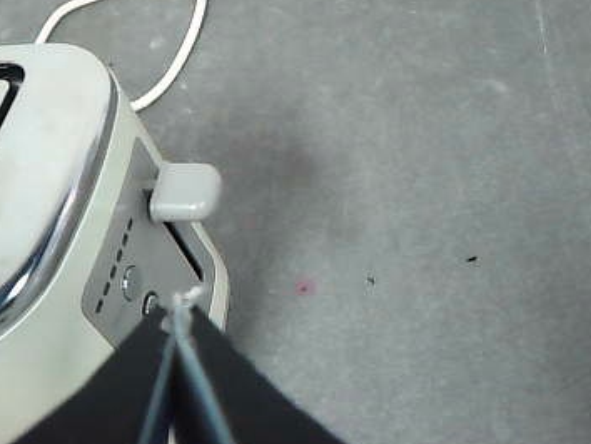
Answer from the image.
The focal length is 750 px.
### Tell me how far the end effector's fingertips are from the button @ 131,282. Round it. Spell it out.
Seven inches.

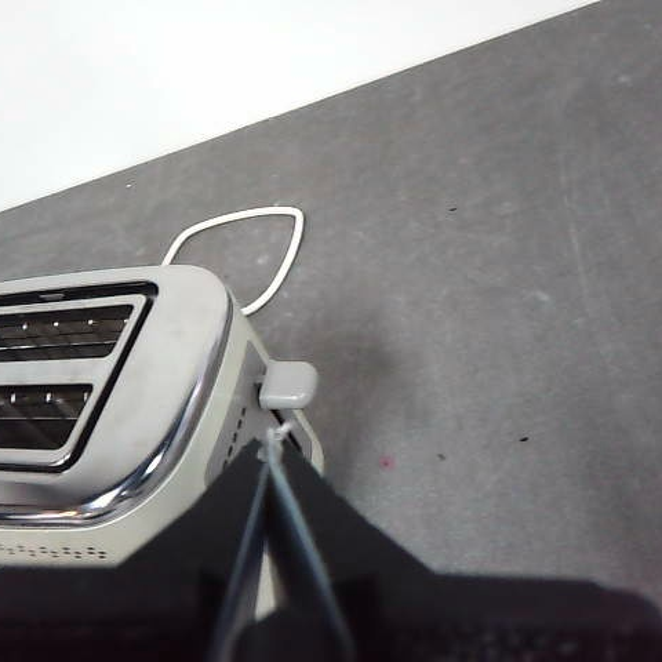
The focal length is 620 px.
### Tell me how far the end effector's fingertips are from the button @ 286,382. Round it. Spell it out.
Seven inches.

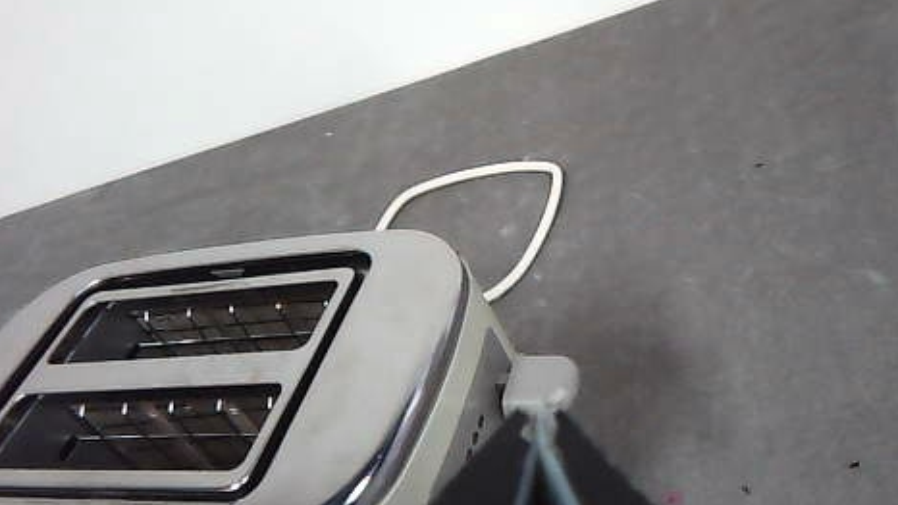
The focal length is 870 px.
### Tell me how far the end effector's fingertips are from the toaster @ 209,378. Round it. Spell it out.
Nine inches.

